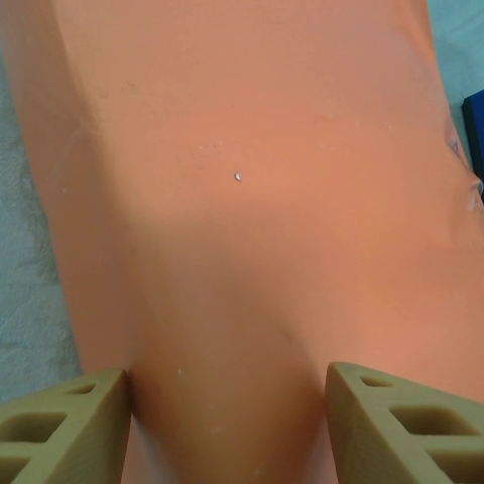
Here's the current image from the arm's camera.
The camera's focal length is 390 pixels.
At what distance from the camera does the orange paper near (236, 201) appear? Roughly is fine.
approximately 98 mm
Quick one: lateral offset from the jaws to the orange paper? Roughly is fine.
3 mm to the right
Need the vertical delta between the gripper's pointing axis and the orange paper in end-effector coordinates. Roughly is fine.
37 mm up
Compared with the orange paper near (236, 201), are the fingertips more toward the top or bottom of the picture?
bottom
